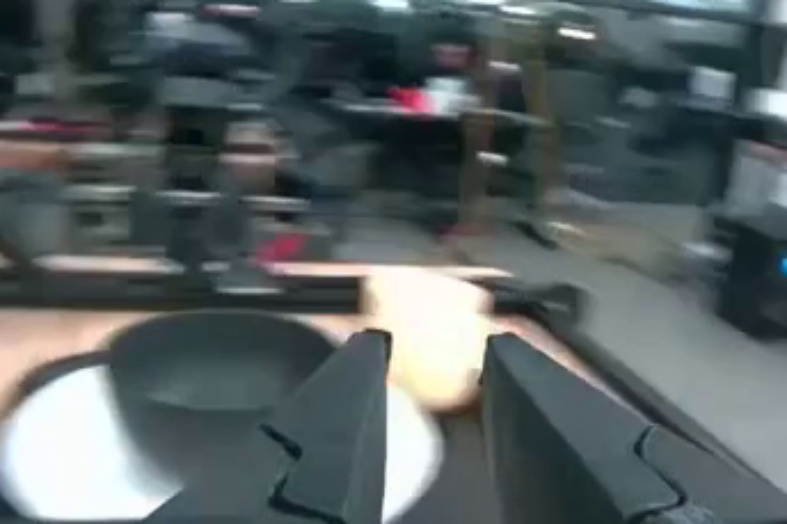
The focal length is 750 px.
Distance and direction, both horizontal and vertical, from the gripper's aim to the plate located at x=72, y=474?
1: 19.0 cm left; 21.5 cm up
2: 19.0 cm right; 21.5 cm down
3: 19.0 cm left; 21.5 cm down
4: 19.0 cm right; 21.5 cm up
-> 3: 19.0 cm left; 21.5 cm down
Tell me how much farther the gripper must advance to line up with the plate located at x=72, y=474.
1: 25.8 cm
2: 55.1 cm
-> 1: 25.8 cm
